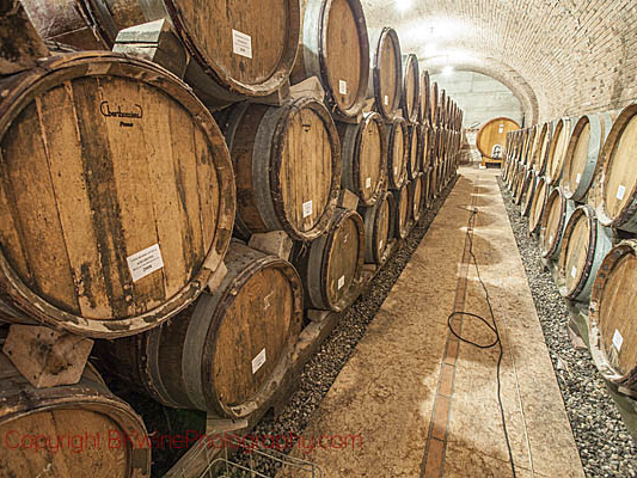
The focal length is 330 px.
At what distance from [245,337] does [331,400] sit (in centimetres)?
100

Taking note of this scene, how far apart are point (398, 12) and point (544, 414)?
9369mm

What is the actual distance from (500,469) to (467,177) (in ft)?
46.5

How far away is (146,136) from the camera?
3.62 ft

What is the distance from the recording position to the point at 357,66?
2.95 m

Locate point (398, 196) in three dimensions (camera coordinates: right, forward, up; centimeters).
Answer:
(117, 483, 62)

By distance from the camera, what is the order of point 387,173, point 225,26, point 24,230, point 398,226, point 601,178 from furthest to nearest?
1. point 398,226
2. point 387,173
3. point 601,178
4. point 225,26
5. point 24,230

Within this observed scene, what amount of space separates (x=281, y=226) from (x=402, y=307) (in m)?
2.21

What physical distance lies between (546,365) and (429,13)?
9.50 m

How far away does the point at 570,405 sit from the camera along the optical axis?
7.68 ft

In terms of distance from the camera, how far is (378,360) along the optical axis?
2.80 meters

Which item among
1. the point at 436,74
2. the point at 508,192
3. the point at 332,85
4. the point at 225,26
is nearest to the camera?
the point at 225,26

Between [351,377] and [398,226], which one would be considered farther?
[398,226]

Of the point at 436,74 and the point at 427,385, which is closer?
the point at 427,385

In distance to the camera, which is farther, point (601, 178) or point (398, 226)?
point (398, 226)

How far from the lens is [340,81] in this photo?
2593 millimetres

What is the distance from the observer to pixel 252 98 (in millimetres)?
1711

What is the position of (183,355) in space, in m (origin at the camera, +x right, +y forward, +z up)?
(-0.61, 1.48, -0.53)

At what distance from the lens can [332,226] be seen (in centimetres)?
267

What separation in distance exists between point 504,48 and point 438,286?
1015 cm

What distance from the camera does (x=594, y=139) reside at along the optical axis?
3.26m

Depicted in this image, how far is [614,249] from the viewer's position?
7.63 feet

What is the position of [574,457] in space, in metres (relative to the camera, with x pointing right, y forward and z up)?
(1.52, 1.97, -1.30)
